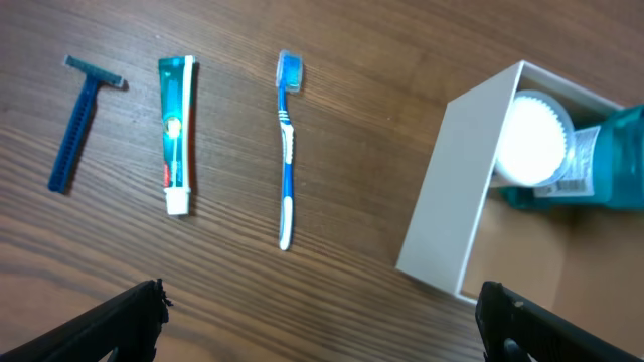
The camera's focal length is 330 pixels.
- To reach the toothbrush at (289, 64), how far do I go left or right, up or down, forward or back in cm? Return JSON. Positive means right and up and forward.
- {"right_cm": -3.1, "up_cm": 3.6, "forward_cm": 25.7}
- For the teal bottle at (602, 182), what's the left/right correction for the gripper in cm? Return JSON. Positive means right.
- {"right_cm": 21.3}
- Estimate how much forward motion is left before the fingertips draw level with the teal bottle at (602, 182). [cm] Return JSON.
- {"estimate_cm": 14.9}
